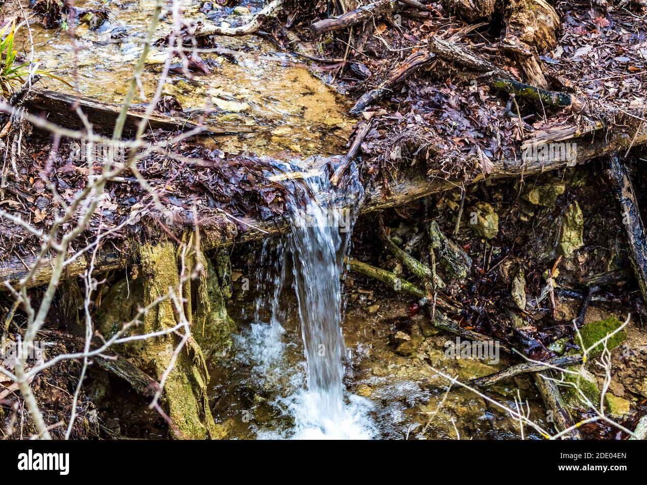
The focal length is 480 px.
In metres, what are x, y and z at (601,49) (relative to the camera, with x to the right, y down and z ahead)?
(3.39, -2.35, 5.85)

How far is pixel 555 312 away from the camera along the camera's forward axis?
568 cm

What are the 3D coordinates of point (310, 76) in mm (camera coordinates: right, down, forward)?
(-165, -2059, 5957)

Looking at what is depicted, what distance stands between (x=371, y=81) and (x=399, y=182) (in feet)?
5.25

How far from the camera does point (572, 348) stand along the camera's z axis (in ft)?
17.7

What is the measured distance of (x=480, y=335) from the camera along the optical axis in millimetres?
5438

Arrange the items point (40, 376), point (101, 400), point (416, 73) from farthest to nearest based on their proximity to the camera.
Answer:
1. point (416, 73)
2. point (101, 400)
3. point (40, 376)

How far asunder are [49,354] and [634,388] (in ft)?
18.8

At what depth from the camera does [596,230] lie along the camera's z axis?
232 inches

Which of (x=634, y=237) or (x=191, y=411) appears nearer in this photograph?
(x=191, y=411)

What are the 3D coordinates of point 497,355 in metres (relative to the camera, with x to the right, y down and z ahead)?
(1.96, 1.27, 5.41)

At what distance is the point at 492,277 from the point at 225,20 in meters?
4.97

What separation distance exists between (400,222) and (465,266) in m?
0.92

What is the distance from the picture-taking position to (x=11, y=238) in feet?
11.7

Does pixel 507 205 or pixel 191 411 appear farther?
pixel 507 205

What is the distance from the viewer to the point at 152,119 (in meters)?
4.57

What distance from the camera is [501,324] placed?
218 inches

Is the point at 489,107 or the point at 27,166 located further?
the point at 489,107

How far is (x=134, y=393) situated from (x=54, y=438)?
38.6 inches

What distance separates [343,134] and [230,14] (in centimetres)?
316

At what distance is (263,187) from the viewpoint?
4.23 m

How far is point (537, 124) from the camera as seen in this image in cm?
492

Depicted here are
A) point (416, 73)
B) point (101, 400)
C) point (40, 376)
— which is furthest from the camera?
point (416, 73)
